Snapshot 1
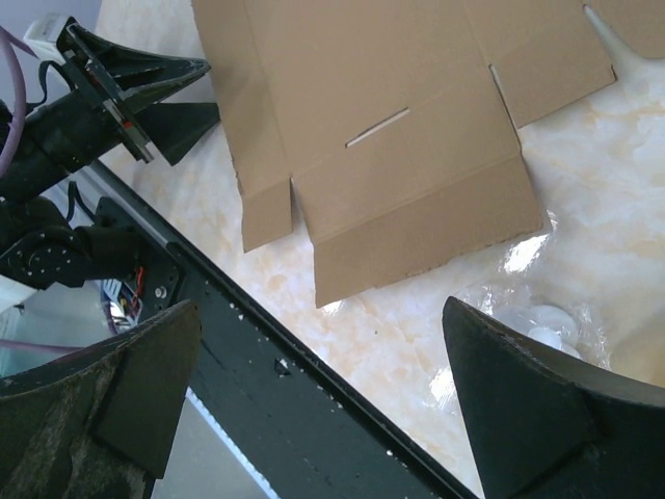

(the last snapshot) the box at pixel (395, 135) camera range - 31.1 cm
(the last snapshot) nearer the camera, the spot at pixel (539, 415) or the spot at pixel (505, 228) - the spot at pixel (539, 415)
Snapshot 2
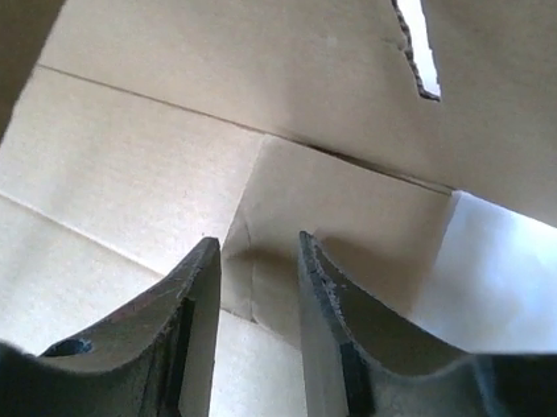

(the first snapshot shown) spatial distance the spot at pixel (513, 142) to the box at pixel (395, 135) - 8.7 cm
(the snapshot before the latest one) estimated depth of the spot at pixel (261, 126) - 38.9 cm
